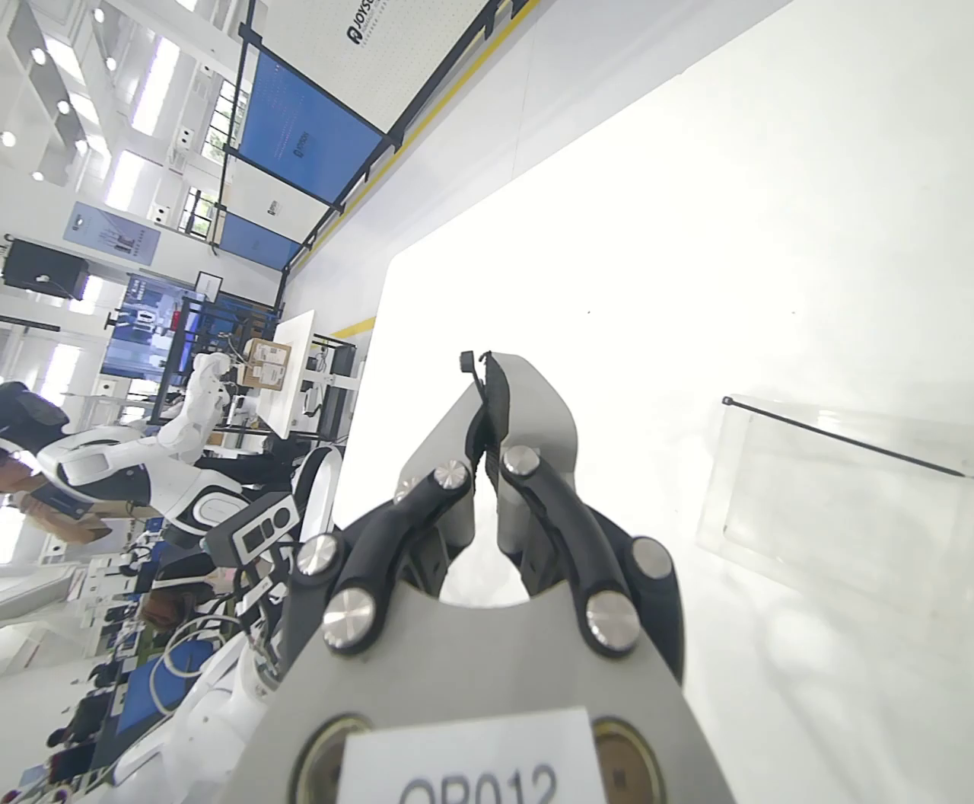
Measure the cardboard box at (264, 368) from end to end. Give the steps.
Real size: about 22.7 cm
Edge pixels: (261, 388), (269, 341)
Size in the image = sqrt((269 - 261)^2 + (388 - 341)^2) = 48 px
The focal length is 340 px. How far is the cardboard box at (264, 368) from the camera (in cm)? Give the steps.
Distance = focal length * real size / size in the image = 340 * 22.7 / 48 = 160.8 cm
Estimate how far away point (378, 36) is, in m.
2.109
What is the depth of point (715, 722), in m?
0.210
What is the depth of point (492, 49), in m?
1.958
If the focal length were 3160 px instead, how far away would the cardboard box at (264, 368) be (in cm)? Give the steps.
Distance = focal length * real size / size in the image = 3160 * 22.7 / 48 = 1494.4 cm
